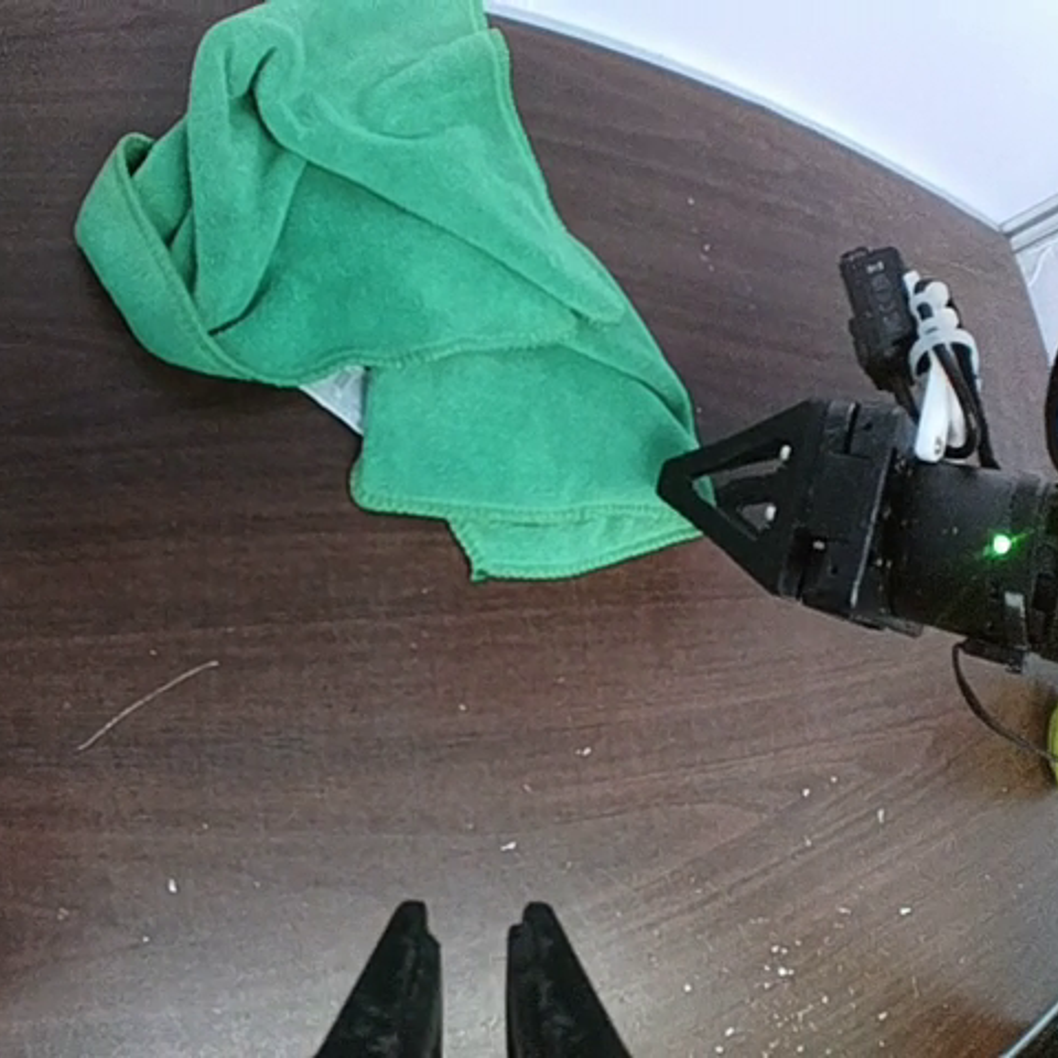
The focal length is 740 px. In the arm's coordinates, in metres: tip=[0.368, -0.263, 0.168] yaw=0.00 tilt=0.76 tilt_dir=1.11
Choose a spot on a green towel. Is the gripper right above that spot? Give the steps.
Green towel: pixel (342, 210)
Going straight down, the gripper lands at: (292, 813)
Gap right in the picture ≈ -0.002 m
Gap up in the picture ≈ 0.211 m
Picture right, in the arm's axes = (cos(yaw), sin(yaw)) = (cos(0.00), sin(0.00)) = (1.000, 0.000)
Picture up, in the arm's axes = (-sin(yaw), cos(yaw)) = (0.000, 1.000)
Move = gap right × picture right + gap up × picture up = -0.002 × (1.000, 0.000) + 0.211 × (0.000, 1.000) = (-0.002, 0.211) m
Goal = tip + move = (0.368, -0.263) + (-0.002, 0.211) = (0.366, -0.052) m
Length of the move = √((-0.002)² + 0.211²) = 0.211 m
Lined up (within 0.02 m)? 0.211 ≥ 0.02, so no
